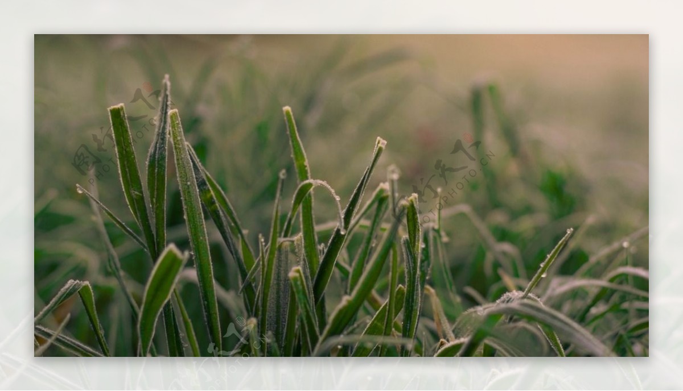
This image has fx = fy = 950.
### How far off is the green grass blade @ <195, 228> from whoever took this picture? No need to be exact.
~309 mm

